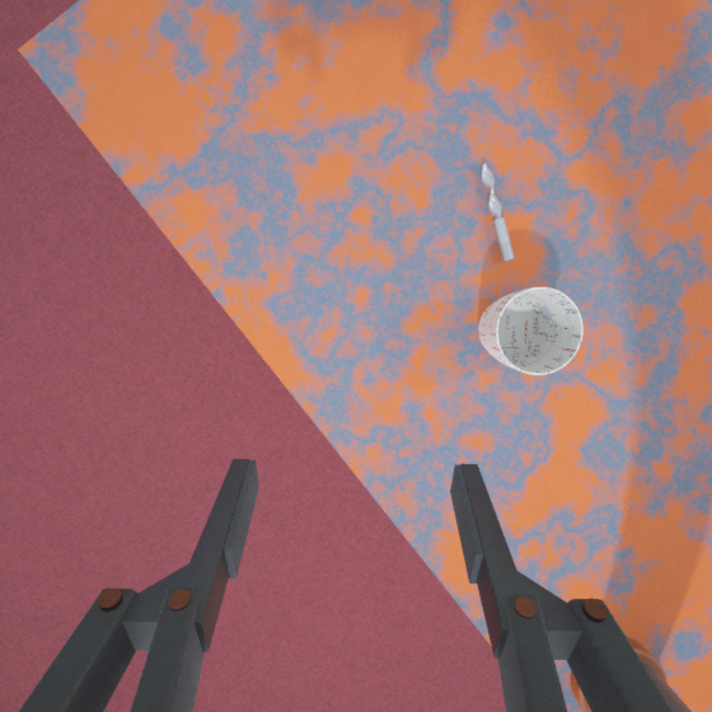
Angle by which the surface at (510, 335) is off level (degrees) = 0
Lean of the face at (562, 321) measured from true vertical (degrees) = 4
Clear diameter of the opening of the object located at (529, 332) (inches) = 2.7
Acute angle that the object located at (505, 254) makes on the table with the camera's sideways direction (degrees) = 74
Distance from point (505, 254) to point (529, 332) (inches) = 3.0
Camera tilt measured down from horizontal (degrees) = 85
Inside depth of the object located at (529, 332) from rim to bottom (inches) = 2.5
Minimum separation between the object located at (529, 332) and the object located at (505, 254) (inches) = 1.3
